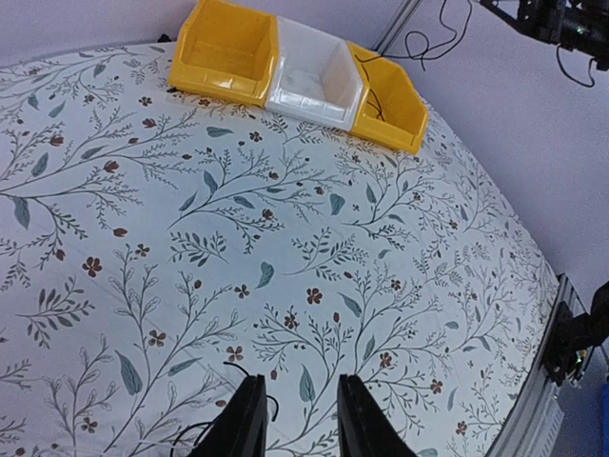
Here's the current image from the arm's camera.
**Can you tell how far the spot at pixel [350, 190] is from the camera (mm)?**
395 mm

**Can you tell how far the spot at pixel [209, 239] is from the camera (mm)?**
284 mm

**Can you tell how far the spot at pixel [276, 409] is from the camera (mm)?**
224 mm

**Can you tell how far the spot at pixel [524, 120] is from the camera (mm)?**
553 mm

